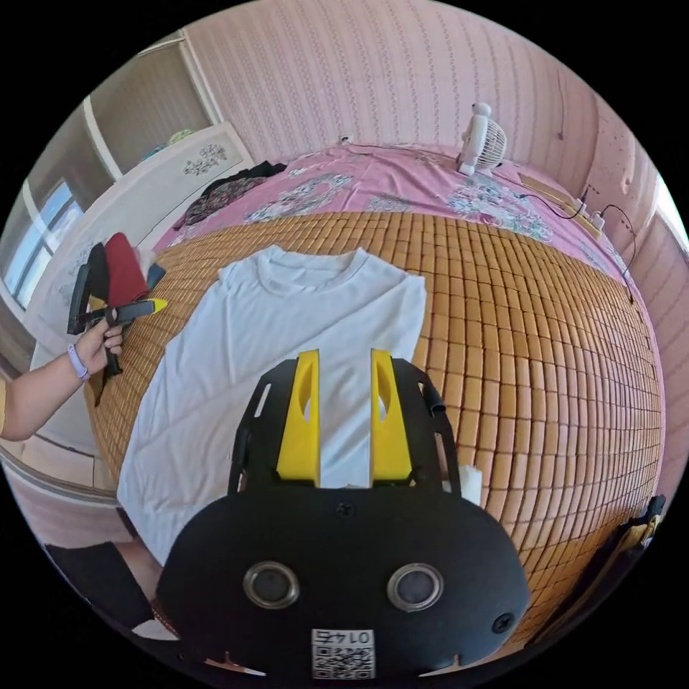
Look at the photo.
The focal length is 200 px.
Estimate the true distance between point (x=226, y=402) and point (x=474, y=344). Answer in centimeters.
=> about 30.8 cm
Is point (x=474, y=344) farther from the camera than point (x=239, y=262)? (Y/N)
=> N
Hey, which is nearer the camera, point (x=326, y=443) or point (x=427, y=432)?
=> point (x=427, y=432)
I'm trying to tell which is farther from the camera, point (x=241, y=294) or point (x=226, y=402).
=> point (x=241, y=294)
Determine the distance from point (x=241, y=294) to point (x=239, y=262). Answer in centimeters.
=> about 9.0 cm
